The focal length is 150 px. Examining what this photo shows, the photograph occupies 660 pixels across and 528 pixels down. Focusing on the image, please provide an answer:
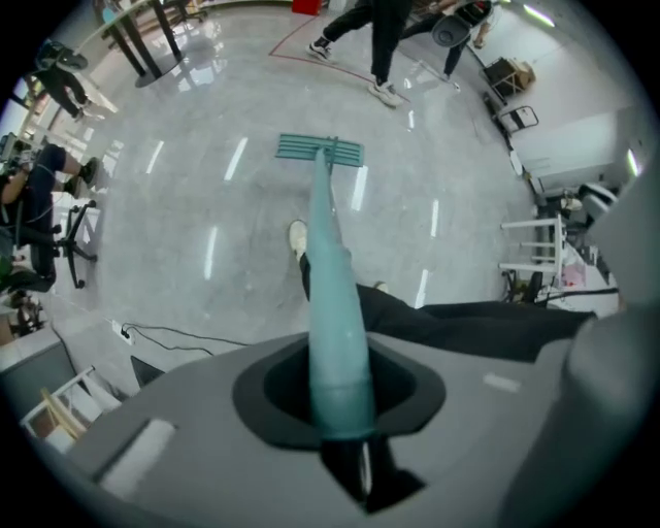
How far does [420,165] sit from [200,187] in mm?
1249

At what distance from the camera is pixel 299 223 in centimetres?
67.0

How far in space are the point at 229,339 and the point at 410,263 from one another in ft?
3.40

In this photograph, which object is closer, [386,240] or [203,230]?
[203,230]

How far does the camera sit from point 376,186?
76.4 centimetres

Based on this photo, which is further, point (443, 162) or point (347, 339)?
point (443, 162)

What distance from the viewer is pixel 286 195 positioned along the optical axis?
65.7 cm

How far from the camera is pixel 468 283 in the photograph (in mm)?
1009

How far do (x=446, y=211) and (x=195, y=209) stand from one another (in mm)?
1459

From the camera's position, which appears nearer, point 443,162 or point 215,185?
point 215,185

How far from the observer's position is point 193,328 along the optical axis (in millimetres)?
563

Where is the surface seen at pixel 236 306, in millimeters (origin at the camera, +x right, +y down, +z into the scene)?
(-422, 208, 623)

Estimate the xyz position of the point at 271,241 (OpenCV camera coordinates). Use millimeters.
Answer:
(-257, -83, 654)

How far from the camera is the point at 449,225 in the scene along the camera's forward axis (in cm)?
91.8

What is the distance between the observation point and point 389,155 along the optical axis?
77.6 centimetres

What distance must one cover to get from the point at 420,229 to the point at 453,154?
85.5 cm

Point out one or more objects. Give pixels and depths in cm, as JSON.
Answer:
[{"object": "teal handle", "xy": [334, 309], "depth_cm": 9.2}]

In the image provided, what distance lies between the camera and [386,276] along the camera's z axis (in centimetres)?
80.2
